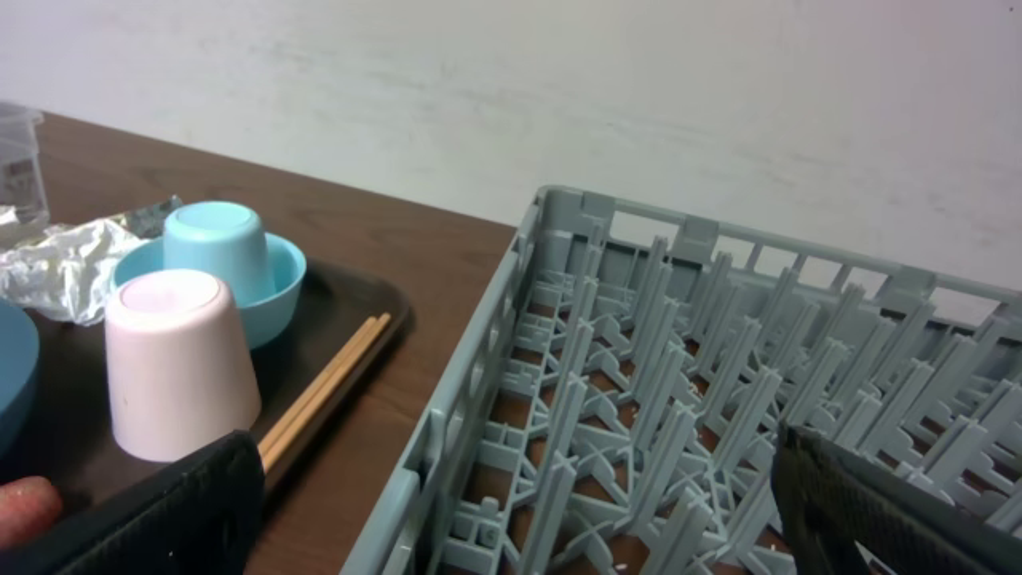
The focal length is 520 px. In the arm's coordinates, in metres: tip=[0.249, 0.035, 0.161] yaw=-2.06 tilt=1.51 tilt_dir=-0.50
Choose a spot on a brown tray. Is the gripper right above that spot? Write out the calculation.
Brown tray: at (66, 449)
Going straight down, the gripper lands: below the image
Gap right in the image ≈ -0.212 m
Gap up in the image ≈ 0.130 m
Image right, in the arm's axes = (cos(yaw), sin(yaw)) = (cos(-2.06), sin(-2.06)) = (-0.470, -0.883)
Image up, in the arm's axes = (-sin(yaw), cos(yaw)) = (0.883, -0.470)
Move = gap right × image right + gap up × image up = -0.212 × (-0.470, -0.883) + 0.130 × (0.883, -0.470) = (0.214, 0.126) m
Target = tip + move = (0.249, 0.035) + (0.214, 0.126) = (0.463, 0.161) m
Distance to move = √(0.214² + 0.126²) = 0.248 m
Lined up (within 0.02 m)? 0.248 ≥ 0.02, so no
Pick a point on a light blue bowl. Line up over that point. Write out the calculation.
Light blue bowl: at (267, 313)
Going straight down, the gripper lands: below the image
Gap right in the image ≈ -0.142 m
Gap up in the image ≈ 0.222 m
Image right, in the arm's axes = (cos(yaw), sin(yaw)) = (cos(-2.06), sin(-2.06)) = (-0.470, -0.883)
Image up, in the arm's axes = (-sin(yaw), cos(yaw)) = (0.883, -0.470)
Move = gap right × image right + gap up × image up = -0.142 × (-0.470, -0.883) + 0.222 × (0.883, -0.470) = (0.263, 0.021) m
Target = tip + move = (0.249, 0.035) + (0.263, 0.021) = (0.512, 0.056) m
Distance to move = √(0.263² + 0.021²) = 0.264 m
Lined up to begin with (within 0.02 m)? 0.264 ≥ 0.02, so no
